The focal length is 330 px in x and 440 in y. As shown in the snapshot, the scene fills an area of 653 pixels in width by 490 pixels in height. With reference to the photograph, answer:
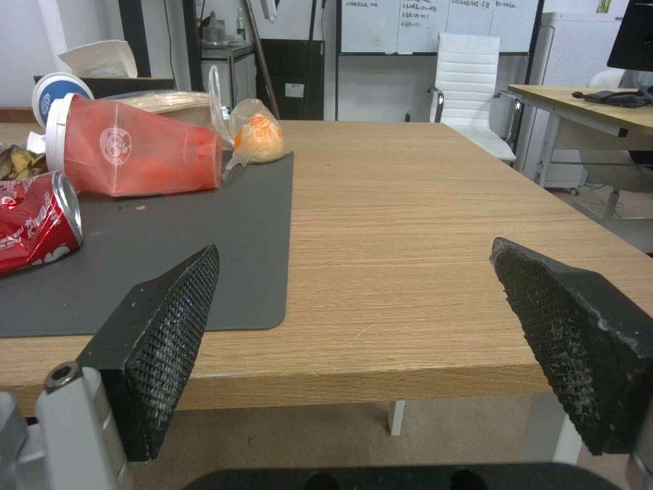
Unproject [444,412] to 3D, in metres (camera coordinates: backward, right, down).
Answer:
(-1.222, 0.439, 0.458)

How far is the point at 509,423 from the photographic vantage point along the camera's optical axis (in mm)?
1187

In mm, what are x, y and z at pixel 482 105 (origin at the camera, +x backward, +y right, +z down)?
(-2472, 1179, -807)

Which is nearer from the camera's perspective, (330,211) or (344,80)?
(330,211)

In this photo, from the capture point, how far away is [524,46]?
8.219ft

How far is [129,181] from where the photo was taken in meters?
0.386

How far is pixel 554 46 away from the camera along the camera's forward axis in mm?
2460

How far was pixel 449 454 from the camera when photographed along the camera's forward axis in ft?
3.588

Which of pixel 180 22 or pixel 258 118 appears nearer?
pixel 258 118

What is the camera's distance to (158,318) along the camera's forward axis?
85 millimetres

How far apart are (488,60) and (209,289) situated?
2.762 metres

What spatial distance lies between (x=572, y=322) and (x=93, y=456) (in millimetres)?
112

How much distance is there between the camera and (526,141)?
269.8 cm

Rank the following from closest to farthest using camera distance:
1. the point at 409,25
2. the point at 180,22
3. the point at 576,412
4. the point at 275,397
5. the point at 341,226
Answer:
1. the point at 576,412
2. the point at 275,397
3. the point at 341,226
4. the point at 180,22
5. the point at 409,25

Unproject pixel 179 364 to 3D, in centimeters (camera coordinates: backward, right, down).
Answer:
(-9.3, -4.1, 2.5)

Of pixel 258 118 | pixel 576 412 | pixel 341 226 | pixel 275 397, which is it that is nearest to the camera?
pixel 576 412

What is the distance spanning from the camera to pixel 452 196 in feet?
1.341

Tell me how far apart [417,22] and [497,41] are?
577mm

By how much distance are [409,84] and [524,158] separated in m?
1.066

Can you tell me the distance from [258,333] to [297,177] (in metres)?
0.261

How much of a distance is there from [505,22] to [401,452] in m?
2.468

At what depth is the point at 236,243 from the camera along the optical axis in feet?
1.005

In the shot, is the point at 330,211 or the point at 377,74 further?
the point at 377,74
